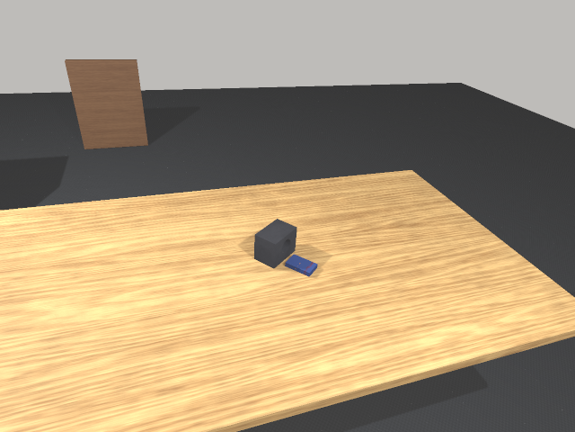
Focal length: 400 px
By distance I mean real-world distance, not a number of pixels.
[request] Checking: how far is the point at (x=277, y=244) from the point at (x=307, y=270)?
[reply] 0.105 m
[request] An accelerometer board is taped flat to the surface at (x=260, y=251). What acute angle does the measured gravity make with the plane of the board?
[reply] 0 deg
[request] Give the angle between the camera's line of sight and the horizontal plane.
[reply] 32 deg
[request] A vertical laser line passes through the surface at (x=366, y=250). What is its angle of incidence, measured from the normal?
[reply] 0 deg
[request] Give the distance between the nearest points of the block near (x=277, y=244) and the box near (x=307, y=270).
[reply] 0.014 m
